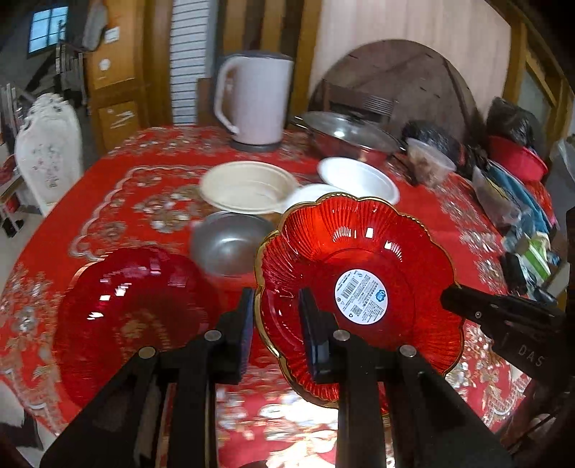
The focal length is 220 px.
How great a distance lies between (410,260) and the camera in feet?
0.545

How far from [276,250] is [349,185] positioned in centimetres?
33.8

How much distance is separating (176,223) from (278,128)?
350 millimetres

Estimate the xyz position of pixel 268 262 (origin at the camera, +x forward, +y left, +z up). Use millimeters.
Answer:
(134, 5, -16)

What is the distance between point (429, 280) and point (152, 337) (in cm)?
27.4

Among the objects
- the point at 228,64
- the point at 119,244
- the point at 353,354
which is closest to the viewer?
the point at 353,354

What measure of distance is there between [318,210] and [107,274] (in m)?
0.237

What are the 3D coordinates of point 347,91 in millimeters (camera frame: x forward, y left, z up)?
(834, -328, 668)

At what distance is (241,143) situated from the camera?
51.0cm

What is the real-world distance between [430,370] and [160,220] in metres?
0.367

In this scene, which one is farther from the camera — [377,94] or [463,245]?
[377,94]

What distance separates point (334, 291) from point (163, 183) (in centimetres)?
38.8

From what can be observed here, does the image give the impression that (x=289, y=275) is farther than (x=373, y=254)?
No

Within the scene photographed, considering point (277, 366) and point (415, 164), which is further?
point (415, 164)

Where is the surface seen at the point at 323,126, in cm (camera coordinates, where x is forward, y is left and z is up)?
(56.3, -13.2, 30.9)

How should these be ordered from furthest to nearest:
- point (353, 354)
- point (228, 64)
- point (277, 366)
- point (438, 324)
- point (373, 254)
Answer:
point (228, 64)
point (277, 366)
point (373, 254)
point (438, 324)
point (353, 354)

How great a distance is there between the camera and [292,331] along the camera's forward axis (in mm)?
119

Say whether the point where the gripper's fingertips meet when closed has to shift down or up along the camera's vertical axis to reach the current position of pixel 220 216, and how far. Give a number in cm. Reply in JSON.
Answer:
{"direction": "up", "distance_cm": 6.0}

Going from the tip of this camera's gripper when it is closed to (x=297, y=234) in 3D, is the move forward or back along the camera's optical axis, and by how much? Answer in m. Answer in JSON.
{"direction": "forward", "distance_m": 0.025}

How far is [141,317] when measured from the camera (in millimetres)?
205

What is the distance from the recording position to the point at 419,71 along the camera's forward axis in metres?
0.777

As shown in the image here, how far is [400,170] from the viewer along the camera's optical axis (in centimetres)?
56.4

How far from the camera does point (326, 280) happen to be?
0.154 m

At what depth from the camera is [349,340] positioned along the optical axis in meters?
0.075

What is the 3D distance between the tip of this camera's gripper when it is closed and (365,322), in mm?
67

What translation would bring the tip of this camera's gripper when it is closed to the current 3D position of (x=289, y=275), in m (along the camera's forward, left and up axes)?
(0.017, -0.009, 0.008)

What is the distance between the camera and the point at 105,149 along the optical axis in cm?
96.8
